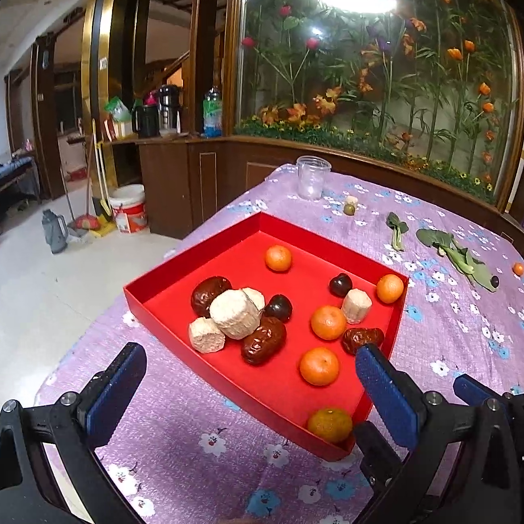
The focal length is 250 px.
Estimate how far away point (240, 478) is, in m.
0.130
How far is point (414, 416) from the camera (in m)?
0.054
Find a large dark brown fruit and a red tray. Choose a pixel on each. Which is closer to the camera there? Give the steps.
Large dark brown fruit: pixel (213, 286), depth: about 23.8 cm
Red tray: pixel (273, 391), depth: about 18.7 cm
Depths: 18.7 < 23.8
Closer to the camera: red tray
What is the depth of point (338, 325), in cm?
21.9
